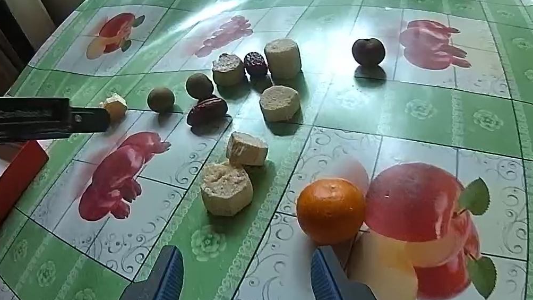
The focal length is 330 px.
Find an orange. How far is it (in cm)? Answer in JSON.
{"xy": [331, 211], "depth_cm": 14.2}
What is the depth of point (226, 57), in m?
0.268
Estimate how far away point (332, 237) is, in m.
0.145
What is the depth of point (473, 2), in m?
0.270
